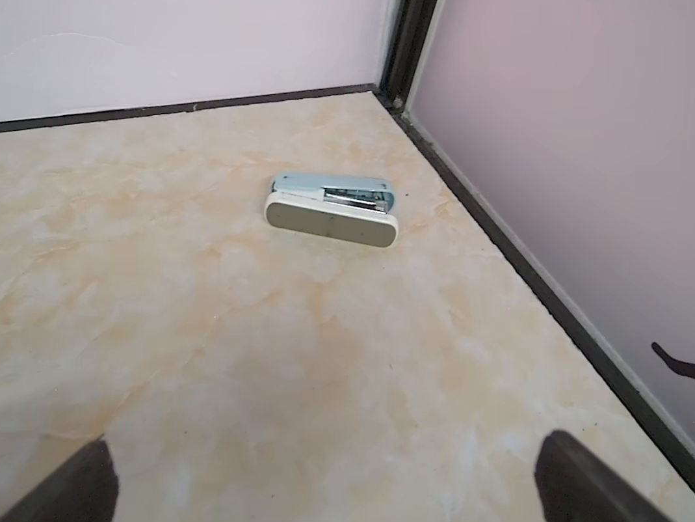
* **distance, fingertips to the small white stapler at <328, 205> (cm):** 25.5
